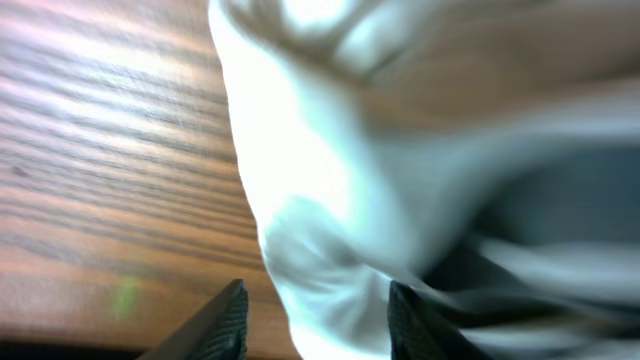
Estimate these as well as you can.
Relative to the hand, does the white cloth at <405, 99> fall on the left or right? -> right
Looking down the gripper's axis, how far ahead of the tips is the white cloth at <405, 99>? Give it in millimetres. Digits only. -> 28
